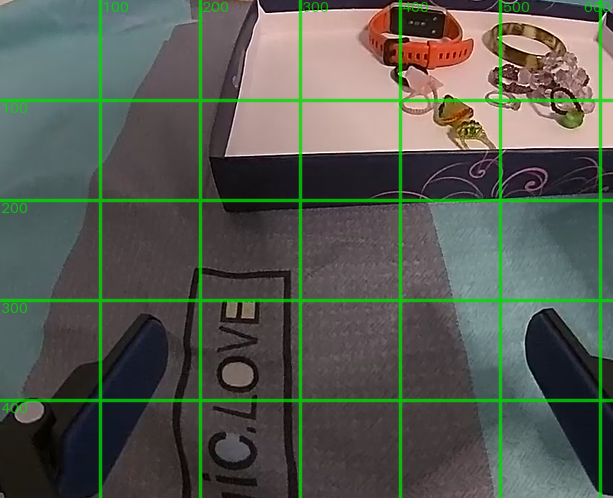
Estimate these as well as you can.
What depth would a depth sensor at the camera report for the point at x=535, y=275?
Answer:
I'd say 168 mm.
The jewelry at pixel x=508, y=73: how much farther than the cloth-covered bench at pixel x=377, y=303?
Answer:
It's 85 mm deeper.
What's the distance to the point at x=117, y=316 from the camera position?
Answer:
That's 167 mm.
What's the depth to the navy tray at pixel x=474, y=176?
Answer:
Somewhere near 180 mm.
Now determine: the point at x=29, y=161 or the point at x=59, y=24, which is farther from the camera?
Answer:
The point at x=59, y=24, I'd say.
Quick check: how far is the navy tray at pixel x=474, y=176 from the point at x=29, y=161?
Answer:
Just about 250 mm.
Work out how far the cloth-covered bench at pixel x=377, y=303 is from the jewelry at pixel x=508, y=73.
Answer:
Around 190 mm, point to point.
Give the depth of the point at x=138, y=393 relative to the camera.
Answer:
96 mm, roughly.
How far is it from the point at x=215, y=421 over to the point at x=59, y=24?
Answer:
Estimated: 412 mm.
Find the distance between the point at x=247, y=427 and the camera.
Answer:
Depth: 140 mm.
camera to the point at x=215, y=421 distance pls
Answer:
Roughly 141 mm.
